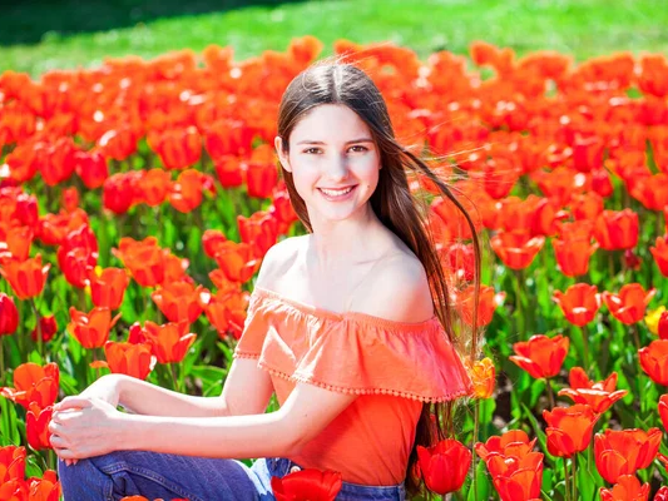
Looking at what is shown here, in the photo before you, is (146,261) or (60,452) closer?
(60,452)

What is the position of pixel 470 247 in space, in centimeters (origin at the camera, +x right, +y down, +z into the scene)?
(44, -1, 376)

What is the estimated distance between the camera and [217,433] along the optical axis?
94.1 inches

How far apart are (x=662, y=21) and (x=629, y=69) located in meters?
4.86

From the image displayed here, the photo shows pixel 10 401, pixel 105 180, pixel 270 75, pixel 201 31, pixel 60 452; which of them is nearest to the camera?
pixel 60 452

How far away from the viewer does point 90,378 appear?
3.22 meters

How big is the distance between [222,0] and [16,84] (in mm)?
8347

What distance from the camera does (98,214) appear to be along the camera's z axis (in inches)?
196

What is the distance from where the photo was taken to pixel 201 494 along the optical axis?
2448mm

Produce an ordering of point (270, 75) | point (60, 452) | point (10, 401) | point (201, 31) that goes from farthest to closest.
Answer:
point (201, 31) → point (270, 75) → point (10, 401) → point (60, 452)

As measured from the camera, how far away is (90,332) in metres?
2.98

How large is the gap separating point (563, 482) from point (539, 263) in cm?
149

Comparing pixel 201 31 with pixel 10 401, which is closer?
pixel 10 401

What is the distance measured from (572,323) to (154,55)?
7256 millimetres

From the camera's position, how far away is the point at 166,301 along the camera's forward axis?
3144 millimetres

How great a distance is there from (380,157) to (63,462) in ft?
2.99

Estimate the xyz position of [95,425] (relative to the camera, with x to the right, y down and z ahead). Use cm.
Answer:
(-47, 35, 231)

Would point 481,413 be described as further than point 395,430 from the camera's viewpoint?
Yes

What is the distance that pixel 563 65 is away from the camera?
6.49 metres

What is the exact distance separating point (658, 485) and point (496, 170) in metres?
1.72

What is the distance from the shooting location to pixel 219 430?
239 cm

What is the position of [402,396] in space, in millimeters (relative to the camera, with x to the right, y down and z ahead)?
(142, 301, 2412)

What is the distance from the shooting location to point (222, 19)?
12230mm
